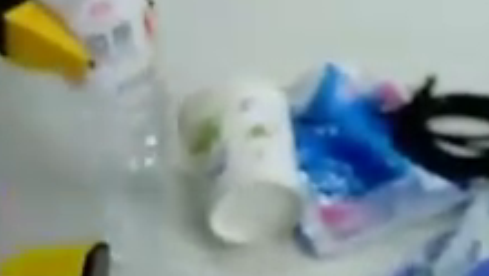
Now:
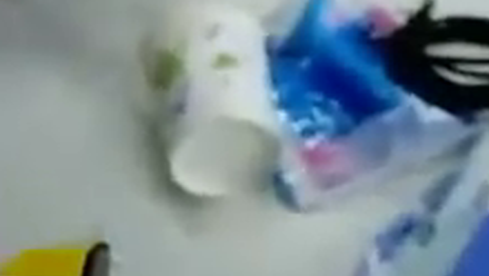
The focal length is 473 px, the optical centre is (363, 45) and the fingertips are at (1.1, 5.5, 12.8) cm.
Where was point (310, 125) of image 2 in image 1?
[327, 186]
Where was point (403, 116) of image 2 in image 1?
[409, 183]
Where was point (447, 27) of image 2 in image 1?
[447, 103]
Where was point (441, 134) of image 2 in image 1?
[440, 198]
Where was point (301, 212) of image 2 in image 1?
[319, 259]
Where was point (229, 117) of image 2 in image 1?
[263, 182]
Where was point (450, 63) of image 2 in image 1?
[449, 137]
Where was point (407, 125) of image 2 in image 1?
[412, 190]
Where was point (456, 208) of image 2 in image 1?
[451, 258]
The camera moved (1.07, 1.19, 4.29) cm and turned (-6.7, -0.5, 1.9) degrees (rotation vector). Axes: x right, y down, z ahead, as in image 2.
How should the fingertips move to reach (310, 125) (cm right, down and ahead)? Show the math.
Same point in image 1: (327, 186)
Lens distortion: small
Without the rotation = (327, 186) rotated by (6.7, 0.5, -1.9) degrees = (336, 128)
Parallax in x = 336 - 310 = 26 px
Pixels from centre = 336 - 363 = -27 px
Depth = (focal length · move right - pixels from centre · move ahead) / parallax = (473 · 1.07 - (-27) · 4.29) / 26 = (506.11 - (-115.83)) / 26 = 621.94 / 26 = 23.9 cm
Right of the camera = (x - centre x) · depth / focal length = (310 - 363) · 23.9 / 473 = -2.7 cm
Down from the camera = (y - centre y) · depth / focal length = (125 - 45) · 23.9 / 473 = 4.0 cm
From the fingertips = (right, down, depth) - fingertips = (-2.7, 4.0, 23.9) - (1.1, 5.5, 12.8) = (-3.8, -1.5, 11.1) cm
Between the fingers? no
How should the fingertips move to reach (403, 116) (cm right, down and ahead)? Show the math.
Same point in image 1: (409, 183)
Lens distortion: too large to triangulate
Depth ≈ 20.4 cm
Right of the camera = (x - centre x) · depth / focal length = (403 - 363) · 20.4 / 473 = 1.7 cm
Down from the camera = (y - centre y) · depth / focal length = (116 - 45) · 20.4 / 473 = 3.1 cm
From the fingertips = (right, down, depth) - fingertips = (1.7, 3.1, 20.4) - (1.1, 5.5, 12.8) = (0.6, -2.4, 7.6) cm
Between the fingers? no
